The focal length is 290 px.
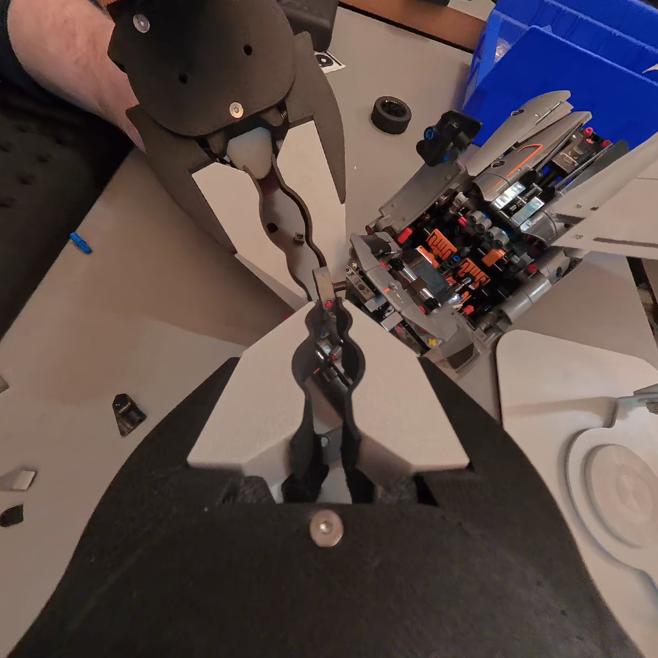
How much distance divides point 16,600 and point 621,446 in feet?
1.194

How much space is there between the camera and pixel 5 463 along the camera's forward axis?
146 millimetres

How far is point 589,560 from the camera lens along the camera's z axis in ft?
0.590

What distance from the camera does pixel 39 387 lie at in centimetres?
16.2

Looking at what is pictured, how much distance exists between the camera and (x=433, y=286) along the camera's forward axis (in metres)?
0.185

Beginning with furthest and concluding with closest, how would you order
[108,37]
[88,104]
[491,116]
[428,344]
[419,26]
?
[419,26], [491,116], [88,104], [108,37], [428,344]

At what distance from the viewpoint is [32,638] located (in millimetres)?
40

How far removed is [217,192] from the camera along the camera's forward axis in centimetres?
14.2

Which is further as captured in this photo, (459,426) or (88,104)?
(88,104)

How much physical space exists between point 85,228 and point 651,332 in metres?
0.499

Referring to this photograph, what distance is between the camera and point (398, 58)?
385mm

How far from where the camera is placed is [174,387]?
0.577ft

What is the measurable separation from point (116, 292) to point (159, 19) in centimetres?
14.6

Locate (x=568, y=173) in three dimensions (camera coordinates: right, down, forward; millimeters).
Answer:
(164, -105, 196)

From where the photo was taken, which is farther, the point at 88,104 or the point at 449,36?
the point at 449,36

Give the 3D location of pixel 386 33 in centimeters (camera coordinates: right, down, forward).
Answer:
(8.1, -41.2, 40.5)

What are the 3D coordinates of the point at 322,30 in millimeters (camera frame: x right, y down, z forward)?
(-8, -343, 332)

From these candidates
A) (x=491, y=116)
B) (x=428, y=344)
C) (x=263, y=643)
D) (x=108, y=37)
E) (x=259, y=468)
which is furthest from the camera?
(x=491, y=116)

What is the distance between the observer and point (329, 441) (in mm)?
171

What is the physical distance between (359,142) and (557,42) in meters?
0.179

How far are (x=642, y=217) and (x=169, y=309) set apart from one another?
244 mm
